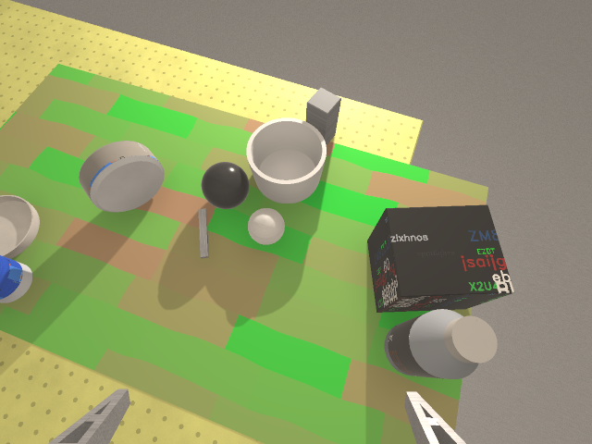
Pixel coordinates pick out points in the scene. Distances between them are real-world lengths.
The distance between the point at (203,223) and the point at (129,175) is 9.6 cm.
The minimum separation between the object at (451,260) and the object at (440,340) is 1.2 cm.
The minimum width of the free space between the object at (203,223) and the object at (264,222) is 5.3 cm.
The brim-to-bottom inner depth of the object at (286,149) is 5.2 cm.
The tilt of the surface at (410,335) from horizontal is 90°.
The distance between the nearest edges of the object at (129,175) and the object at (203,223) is 5.5 cm.
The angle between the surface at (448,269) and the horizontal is 0°.
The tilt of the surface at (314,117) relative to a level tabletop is 90°.
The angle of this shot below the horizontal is 66°.
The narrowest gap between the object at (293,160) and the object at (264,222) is 2.0 cm.
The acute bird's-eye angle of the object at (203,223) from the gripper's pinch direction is 81°.
